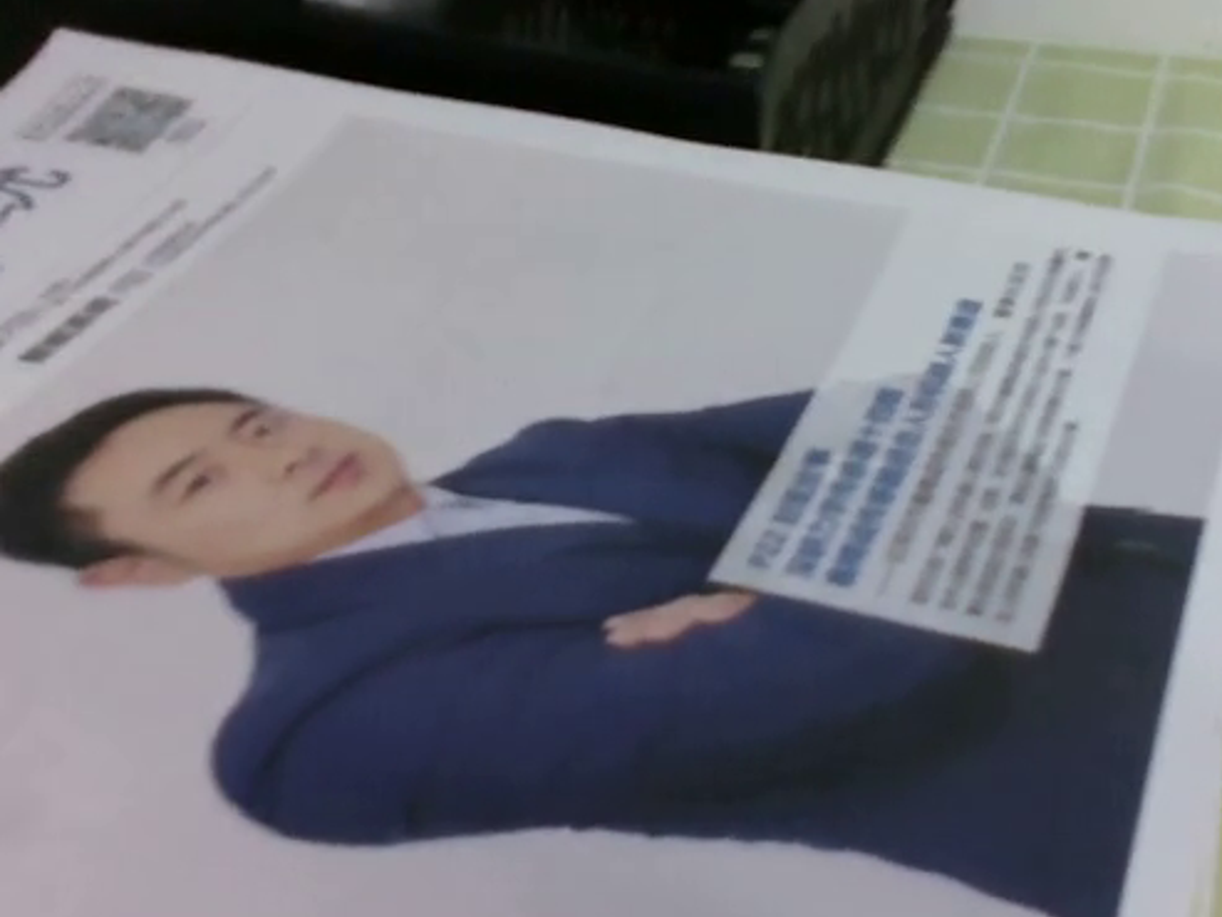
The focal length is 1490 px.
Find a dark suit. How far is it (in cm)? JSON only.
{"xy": [437, 692], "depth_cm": 20.3}
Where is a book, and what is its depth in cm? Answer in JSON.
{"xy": [625, 596], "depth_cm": 21.8}
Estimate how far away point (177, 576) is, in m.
0.221
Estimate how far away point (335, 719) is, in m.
0.199
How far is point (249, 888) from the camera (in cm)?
18.0
